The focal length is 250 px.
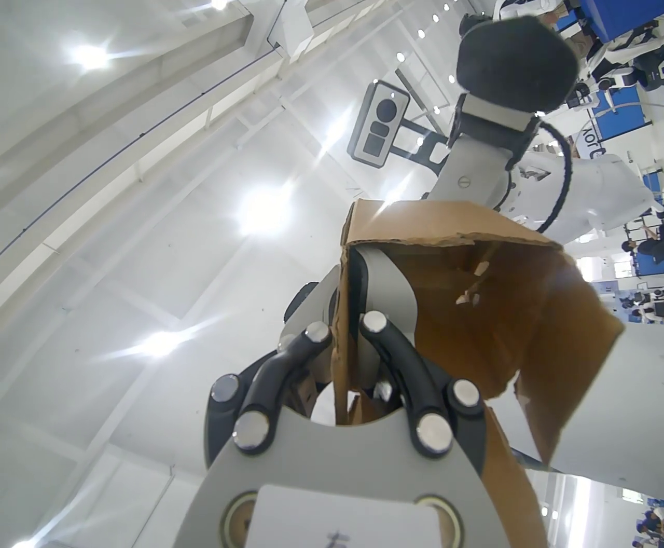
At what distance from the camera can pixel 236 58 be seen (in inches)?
151.12

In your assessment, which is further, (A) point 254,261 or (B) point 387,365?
(A) point 254,261

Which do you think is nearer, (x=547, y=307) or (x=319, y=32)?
(x=547, y=307)

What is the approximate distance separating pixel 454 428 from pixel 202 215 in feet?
14.177

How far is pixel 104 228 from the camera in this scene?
3157 mm

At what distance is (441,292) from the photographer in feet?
0.592

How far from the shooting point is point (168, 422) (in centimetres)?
350.2

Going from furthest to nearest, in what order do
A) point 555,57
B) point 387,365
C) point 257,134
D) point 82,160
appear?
point 257,134 > point 82,160 > point 555,57 > point 387,365

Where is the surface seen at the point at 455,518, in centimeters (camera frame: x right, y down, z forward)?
(2.2, 4.9, 4.6)

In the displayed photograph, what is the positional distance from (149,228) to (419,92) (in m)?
5.959

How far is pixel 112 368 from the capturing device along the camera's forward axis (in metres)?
3.216

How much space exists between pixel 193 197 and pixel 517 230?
14.374ft

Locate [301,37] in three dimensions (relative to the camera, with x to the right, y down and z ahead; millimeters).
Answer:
(-648, -3560, 3682)

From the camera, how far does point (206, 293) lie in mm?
3721

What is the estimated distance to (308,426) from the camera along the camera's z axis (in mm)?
60

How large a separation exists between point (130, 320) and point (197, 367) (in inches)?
45.78

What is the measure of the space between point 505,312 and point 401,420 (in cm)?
11.3

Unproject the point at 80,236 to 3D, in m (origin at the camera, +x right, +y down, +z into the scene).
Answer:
(-3.456, -0.399, 2.993)

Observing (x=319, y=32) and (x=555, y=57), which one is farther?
(x=319, y=32)

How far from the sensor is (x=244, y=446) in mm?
53

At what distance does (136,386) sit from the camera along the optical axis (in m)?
3.316

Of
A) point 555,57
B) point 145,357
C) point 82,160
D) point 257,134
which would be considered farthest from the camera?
point 257,134

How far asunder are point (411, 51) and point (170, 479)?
9.184m
